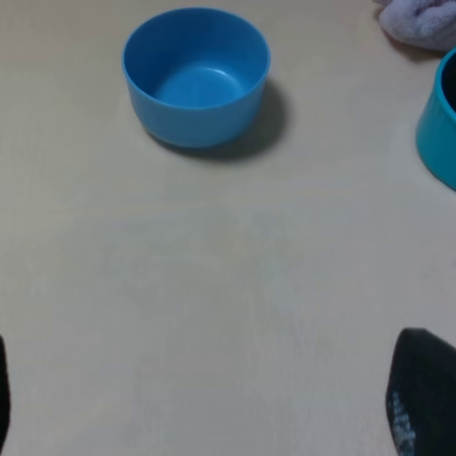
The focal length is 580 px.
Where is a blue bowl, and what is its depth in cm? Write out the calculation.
Position in the image: (446, 130)
Endpoints: (446, 55), (446, 184)
Size in the image = 184 - 55 = 129 px
Physical size ≈ 9.3 cm
Depth = focal length × physical size / size in the image = 580 × 9.3 / 129 = 41.8 cm
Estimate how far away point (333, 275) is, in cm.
38.6
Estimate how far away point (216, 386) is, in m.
0.341
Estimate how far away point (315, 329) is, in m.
0.362
